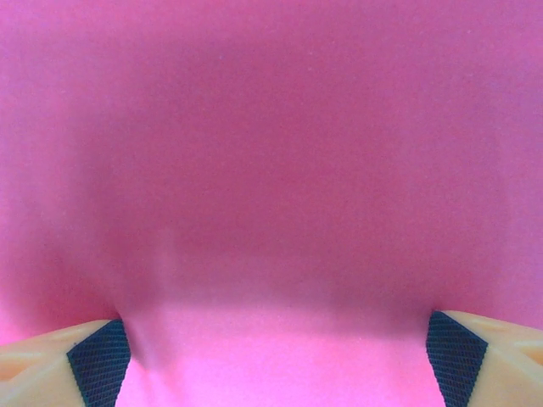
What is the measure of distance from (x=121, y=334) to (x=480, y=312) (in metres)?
0.100

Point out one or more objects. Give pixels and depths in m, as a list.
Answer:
- sheet (271, 170): 0.076 m

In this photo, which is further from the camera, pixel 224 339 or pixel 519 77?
pixel 224 339

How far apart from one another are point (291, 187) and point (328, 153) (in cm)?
1.1

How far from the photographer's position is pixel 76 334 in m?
0.079

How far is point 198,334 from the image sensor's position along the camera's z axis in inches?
3.56

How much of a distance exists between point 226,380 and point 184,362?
0.014 metres

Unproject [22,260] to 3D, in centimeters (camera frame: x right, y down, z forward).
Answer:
(-6.3, 1.4, 8.2)

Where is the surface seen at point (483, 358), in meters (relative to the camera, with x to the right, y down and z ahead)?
(0.045, 0.033, 0.070)

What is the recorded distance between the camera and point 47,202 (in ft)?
0.253

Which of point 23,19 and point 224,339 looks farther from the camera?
point 224,339

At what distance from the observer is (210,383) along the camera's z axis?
0.316 ft

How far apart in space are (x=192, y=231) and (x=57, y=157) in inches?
1.34

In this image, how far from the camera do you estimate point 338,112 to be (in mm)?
72

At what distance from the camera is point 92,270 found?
0.083 metres

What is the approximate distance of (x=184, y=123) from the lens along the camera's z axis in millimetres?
72

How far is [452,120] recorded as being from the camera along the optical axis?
0.238 feet
